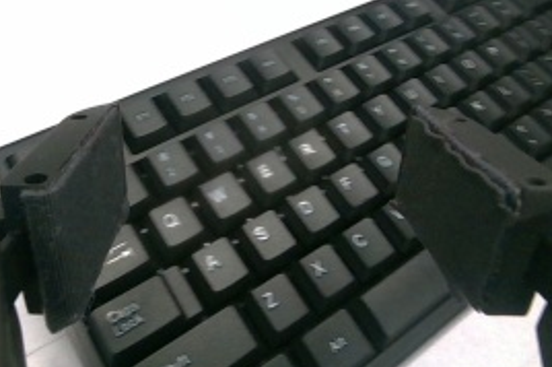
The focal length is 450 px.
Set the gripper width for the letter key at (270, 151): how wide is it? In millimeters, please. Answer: 12 mm.
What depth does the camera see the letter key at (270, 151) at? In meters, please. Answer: 0.160 m.
